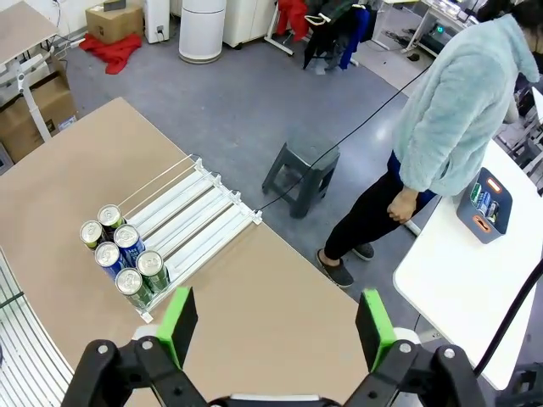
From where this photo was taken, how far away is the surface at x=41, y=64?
1.64 meters.
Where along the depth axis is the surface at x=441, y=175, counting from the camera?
0.86 meters.
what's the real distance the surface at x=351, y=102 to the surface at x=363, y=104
0.12 meters.
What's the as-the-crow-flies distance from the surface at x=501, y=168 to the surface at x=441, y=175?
0.69 meters.
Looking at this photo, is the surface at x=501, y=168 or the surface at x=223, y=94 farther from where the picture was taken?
The surface at x=223, y=94.
